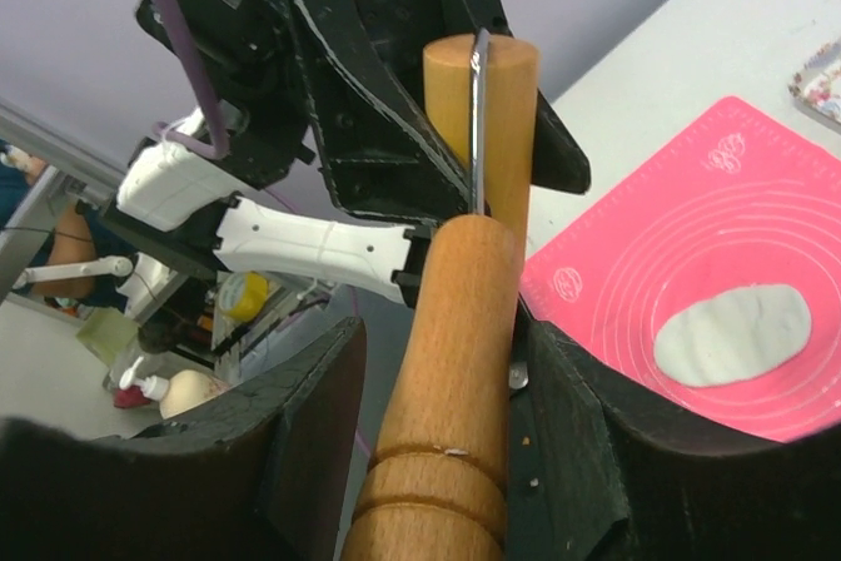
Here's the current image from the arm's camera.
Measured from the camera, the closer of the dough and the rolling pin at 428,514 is the rolling pin.
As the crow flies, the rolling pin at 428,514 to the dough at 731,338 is 422mm.
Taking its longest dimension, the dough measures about 124mm.
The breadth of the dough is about 75mm.
